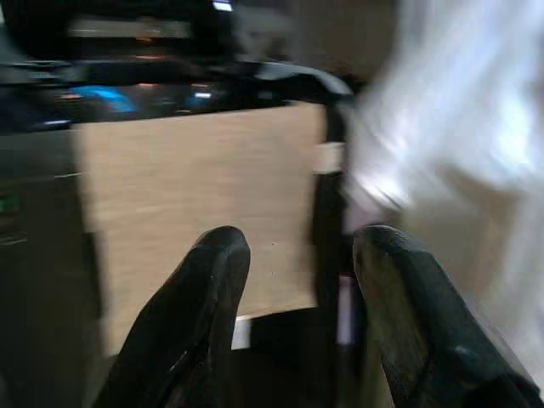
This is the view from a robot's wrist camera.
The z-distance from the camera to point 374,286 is 8.6 centimetres.
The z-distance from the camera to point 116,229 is 42.8 centimetres.
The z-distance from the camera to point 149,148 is 42.3 centimetres.
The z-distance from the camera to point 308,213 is 54.4 centimetres.
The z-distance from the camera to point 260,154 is 49.1 centimetres.
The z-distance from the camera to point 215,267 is 7.2 centimetres.
